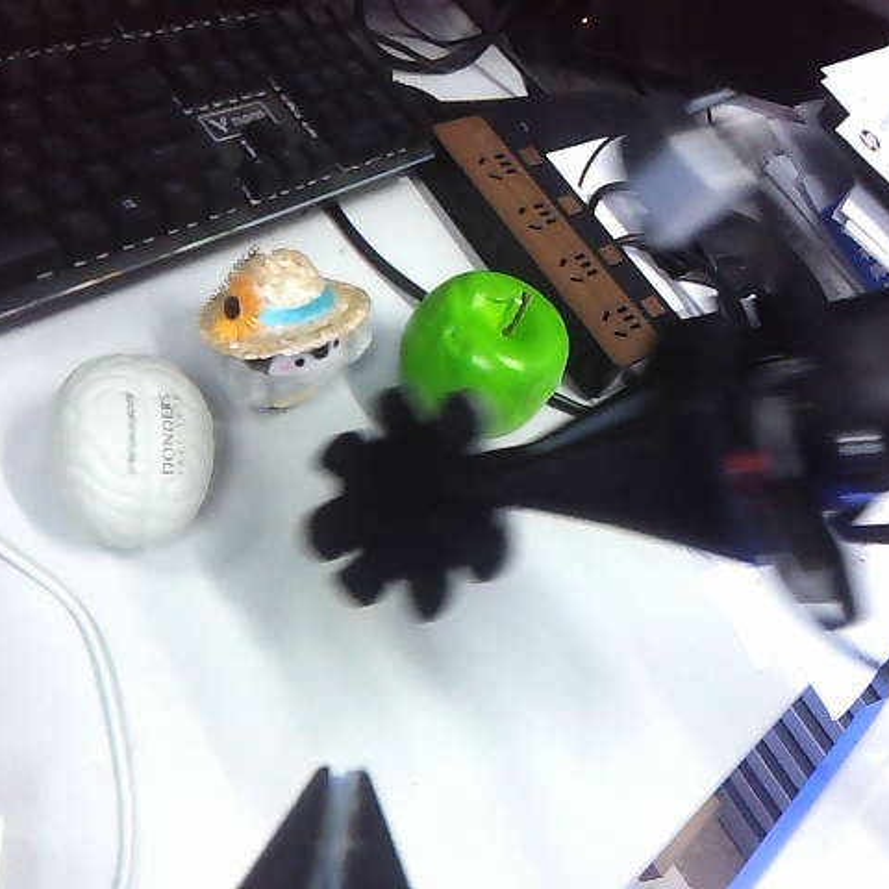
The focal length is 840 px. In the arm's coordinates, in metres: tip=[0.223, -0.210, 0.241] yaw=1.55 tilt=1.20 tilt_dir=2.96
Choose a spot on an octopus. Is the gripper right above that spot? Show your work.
Octopus: pixel (404, 504)
Where the gripper would land: below the picture
Error right in the picture ≈ 0.056 m
Error up in the picture ≈ 0.134 m
Picture right, in the arm's axes = (cos(yaw), sin(yaw)) = (cos(1.55), sin(1.55)) = (0.021, 1.000)
Picture up, in the arm's axes = (-sin(yaw), cos(yaw)) = (-1.000, 0.021)
Move = error right × picture right + error up × picture up = 0.056 × (0.021, 1.000) + 0.134 × (-1.000, 0.021) = (-0.133, 0.059) m
Target = tip + move = (0.223, -0.210) + (-0.133, 0.059) = (0.090, -0.151) m
Length of the move = √((-0.133)² + 0.059²) = 0.145 m
Lined up (within 0.02 m)? 0.145 ≥ 0.02, so no
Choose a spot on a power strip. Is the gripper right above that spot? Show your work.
Power strip: pixel (556, 241)
Where the gripper would land: below the picture
Error right in the picture ≈ 0.162 m
Error up in the picture ≈ 0.378 m
Picture right, in the arm's axes = (cos(yaw), sin(yaw)) = (cos(1.55), sin(1.55)) = (0.021, 1.000)
Picture up, in the arm's axes = (-sin(yaw), cos(yaw)) = (-1.000, 0.021)
Move = error right × picture right + error up × picture up = 0.162 × (0.021, 1.000) + 0.378 × (-1.000, 0.021) = (-0.375, 0.170) m
Target = tip + move = (0.223, -0.210) + (-0.375, 0.170) = (-0.152, -0.040) m
Length of the move = √((-0.375)² + 0.170²) = 0.412 m
Lined up (within 0.02 m)? 0.412 ≥ 0.02, so no
